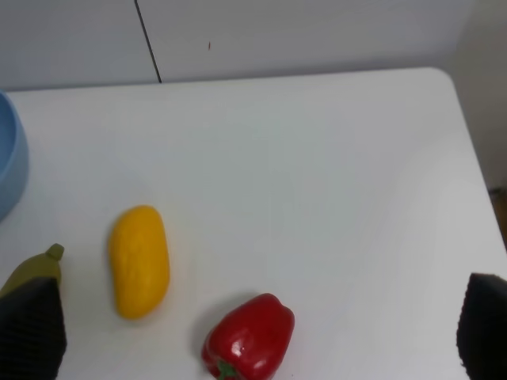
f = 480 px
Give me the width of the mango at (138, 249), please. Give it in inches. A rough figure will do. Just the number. 2
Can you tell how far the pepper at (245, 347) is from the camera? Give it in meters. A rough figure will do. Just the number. 0.42
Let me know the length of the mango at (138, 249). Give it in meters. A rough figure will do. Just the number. 0.12
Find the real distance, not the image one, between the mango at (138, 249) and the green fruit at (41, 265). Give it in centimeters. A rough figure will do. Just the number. 10
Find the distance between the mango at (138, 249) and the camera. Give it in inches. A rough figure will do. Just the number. 19
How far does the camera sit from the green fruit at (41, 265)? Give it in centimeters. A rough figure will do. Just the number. 50
